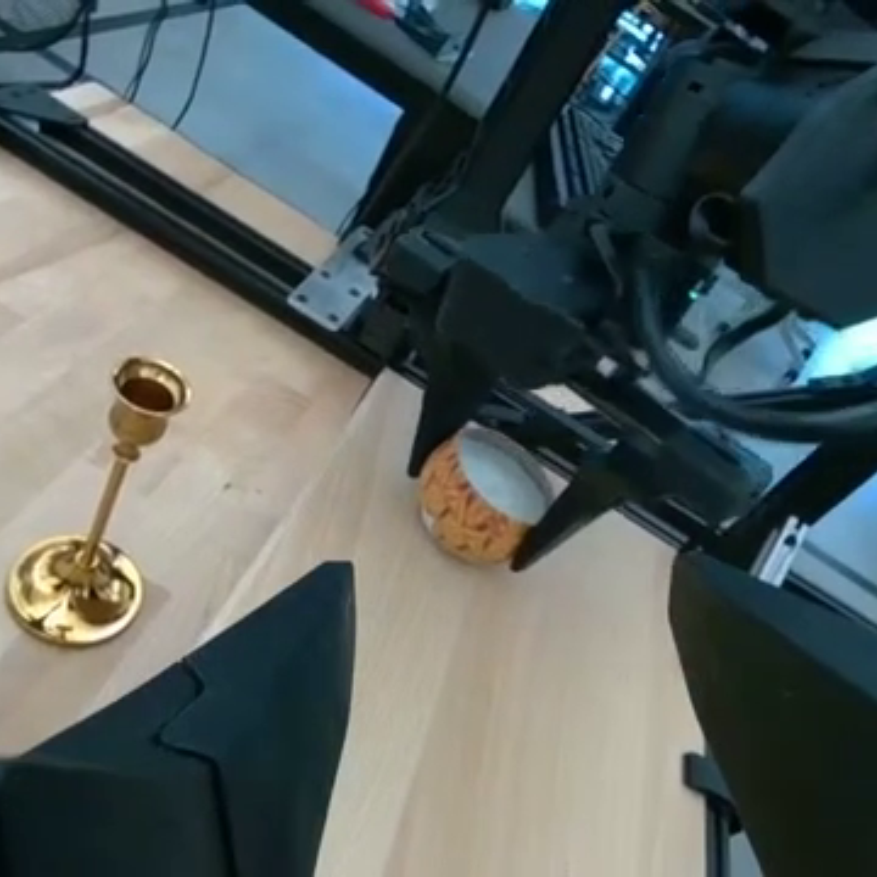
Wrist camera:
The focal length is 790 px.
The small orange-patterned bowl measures 5.3 centimeters across.
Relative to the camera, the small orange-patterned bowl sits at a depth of 34.6 centimeters.
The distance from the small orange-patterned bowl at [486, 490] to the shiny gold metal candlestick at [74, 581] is 22.8 centimeters.
